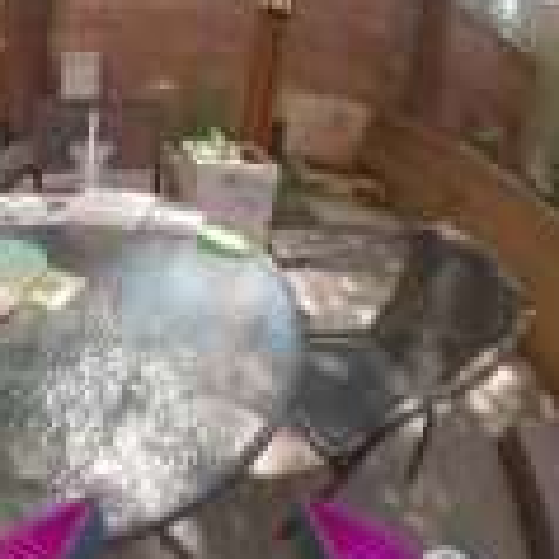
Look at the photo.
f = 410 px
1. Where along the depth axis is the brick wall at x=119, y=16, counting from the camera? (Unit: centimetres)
Depth: 273.0 cm.
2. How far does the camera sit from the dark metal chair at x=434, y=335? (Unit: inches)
40.2 in from the camera.
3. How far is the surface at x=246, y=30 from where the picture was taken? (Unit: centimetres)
Looks like 313.5 cm.
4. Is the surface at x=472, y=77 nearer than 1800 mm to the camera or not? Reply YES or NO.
NO.
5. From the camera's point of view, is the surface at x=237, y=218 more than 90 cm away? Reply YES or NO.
YES.
